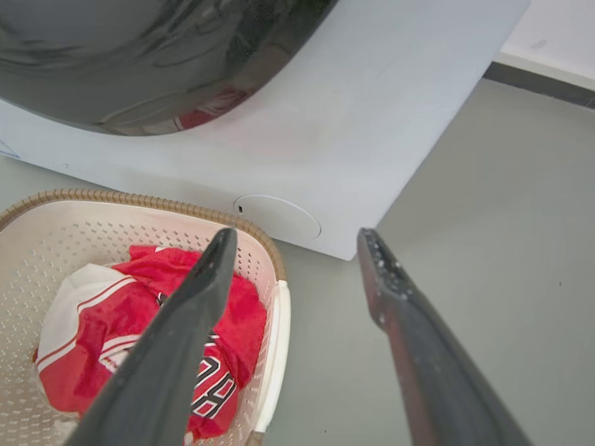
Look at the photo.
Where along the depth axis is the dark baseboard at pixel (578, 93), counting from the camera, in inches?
28.0 in
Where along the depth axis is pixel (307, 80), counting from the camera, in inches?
8.0 in
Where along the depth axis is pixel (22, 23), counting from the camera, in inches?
7.1 in
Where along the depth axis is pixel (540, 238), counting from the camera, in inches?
20.4 in
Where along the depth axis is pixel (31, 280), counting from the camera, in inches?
13.6 in
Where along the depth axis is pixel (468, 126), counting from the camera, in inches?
25.3 in
